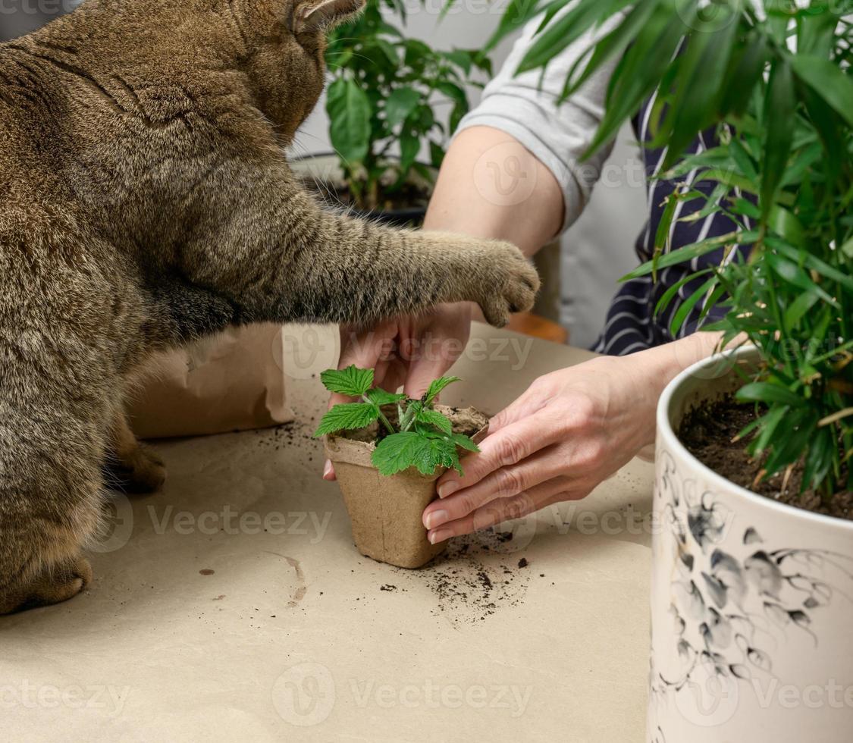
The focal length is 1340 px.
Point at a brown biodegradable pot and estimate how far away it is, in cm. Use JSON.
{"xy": [391, 496], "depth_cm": 73.4}
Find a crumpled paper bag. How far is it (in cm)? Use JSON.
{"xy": [213, 386], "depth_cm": 87.9}
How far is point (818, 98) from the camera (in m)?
0.474
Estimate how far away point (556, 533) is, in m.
0.782
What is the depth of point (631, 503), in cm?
80.7
